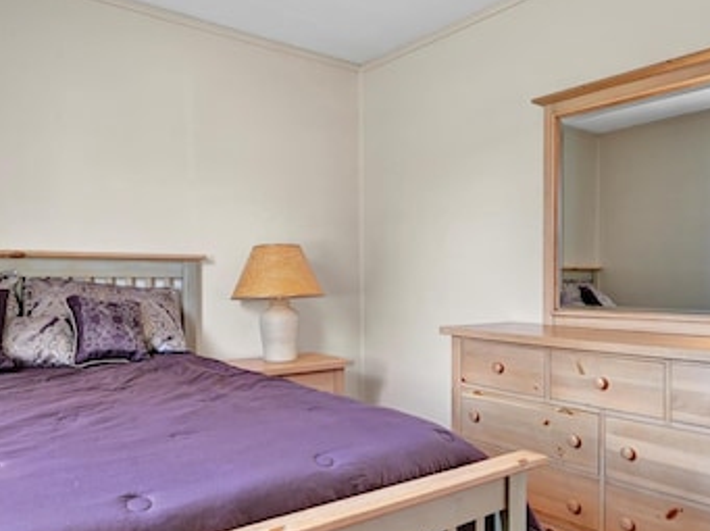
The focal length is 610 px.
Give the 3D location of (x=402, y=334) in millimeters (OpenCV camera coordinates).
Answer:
(300, 425, 3717)

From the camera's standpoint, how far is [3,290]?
259cm

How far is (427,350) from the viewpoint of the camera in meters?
3.53

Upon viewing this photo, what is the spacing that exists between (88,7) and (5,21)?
1.27ft

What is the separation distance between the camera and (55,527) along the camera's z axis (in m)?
0.96

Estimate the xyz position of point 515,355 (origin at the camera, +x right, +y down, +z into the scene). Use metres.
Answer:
(0.63, 0.36, 2.37)

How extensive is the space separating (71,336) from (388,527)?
6.05 feet

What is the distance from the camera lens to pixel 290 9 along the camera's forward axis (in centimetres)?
327

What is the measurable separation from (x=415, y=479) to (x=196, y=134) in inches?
102

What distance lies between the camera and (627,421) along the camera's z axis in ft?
6.50

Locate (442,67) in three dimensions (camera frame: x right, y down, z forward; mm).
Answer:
(500, -1103, 3479)

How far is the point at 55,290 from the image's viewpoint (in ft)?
8.95

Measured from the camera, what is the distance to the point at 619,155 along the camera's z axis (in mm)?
2600

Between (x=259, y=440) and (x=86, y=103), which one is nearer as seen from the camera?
(x=259, y=440)

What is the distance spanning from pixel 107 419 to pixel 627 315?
199 cm

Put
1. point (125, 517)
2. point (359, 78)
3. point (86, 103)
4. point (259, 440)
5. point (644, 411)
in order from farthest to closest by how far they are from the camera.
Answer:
point (359, 78), point (86, 103), point (644, 411), point (259, 440), point (125, 517)

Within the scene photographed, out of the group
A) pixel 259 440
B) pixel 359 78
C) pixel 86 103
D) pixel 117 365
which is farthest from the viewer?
pixel 359 78

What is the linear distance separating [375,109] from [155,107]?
1367mm

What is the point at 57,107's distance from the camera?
118 inches

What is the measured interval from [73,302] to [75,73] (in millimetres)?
1151

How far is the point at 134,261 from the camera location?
3174 millimetres

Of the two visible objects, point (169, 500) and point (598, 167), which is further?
point (598, 167)
